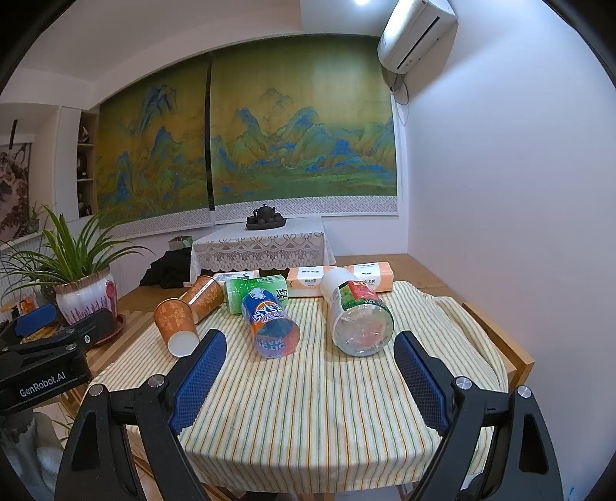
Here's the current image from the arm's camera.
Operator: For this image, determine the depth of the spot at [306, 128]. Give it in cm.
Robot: It's 160 cm away.
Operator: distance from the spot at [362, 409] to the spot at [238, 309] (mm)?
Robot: Straight line: 288 mm.
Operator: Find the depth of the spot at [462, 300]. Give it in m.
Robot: Around 1.06 m.
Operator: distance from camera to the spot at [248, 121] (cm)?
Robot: Close to 158 cm.
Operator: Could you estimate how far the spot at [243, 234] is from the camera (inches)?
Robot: Estimated at 50 in.
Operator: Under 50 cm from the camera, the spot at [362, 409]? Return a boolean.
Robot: True
